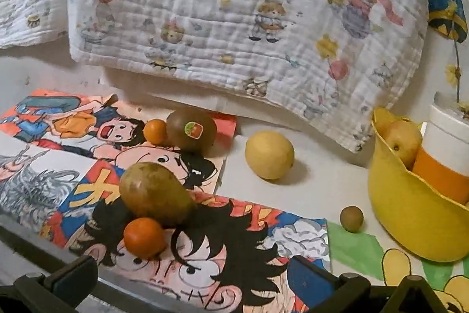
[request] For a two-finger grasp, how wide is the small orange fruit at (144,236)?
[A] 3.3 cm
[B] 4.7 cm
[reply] [A]
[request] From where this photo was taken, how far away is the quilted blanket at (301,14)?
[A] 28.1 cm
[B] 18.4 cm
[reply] [A]
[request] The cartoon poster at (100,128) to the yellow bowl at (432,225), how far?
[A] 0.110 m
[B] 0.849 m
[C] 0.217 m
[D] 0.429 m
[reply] [D]
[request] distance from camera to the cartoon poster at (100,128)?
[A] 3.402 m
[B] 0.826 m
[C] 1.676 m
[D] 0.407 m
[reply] [D]
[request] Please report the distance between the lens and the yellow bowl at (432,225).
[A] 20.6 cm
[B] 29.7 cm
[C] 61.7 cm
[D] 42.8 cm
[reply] [A]
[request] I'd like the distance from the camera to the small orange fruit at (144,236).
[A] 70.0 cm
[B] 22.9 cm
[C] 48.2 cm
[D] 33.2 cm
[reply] [B]
